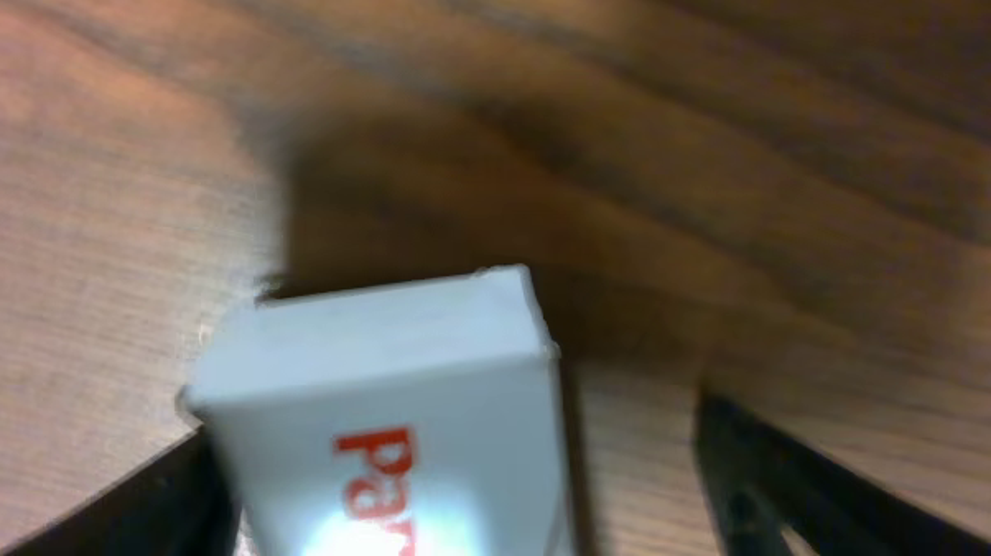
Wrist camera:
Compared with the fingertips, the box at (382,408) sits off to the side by 0.4 inches left.
